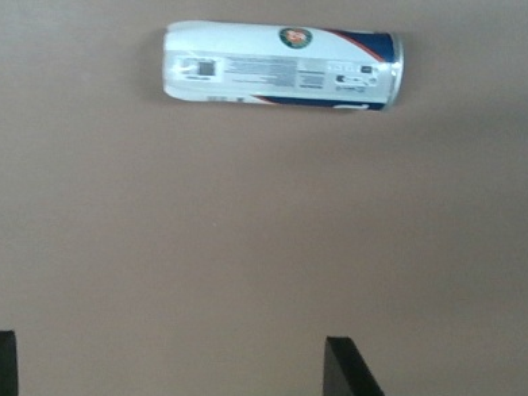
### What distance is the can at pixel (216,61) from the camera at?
~466 millimeters.

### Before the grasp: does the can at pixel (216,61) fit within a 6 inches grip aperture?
Yes.

